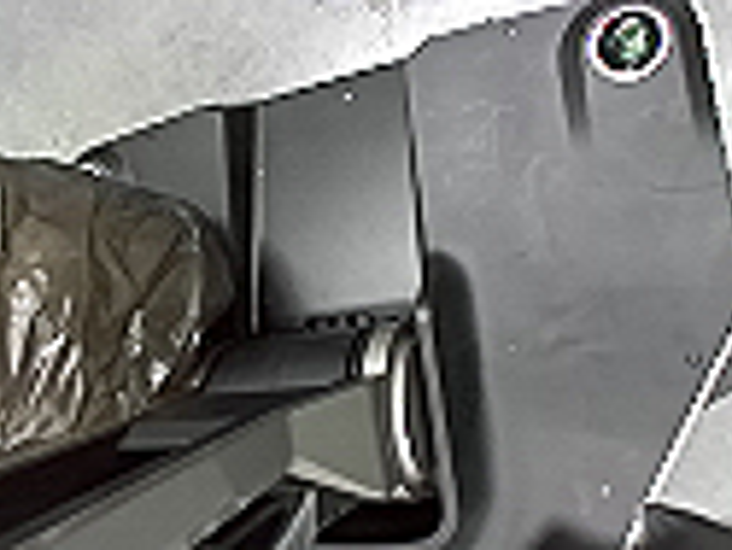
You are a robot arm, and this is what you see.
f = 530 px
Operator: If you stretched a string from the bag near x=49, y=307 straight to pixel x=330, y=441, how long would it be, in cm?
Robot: ~17 cm.
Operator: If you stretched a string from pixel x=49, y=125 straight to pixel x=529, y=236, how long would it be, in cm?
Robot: ~96 cm.
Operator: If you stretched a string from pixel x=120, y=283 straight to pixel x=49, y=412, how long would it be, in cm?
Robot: ~8 cm.
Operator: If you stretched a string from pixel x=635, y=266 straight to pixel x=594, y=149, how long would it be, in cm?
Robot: ~9 cm.
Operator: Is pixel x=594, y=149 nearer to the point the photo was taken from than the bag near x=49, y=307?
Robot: No.
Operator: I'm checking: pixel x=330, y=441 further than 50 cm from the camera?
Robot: No.
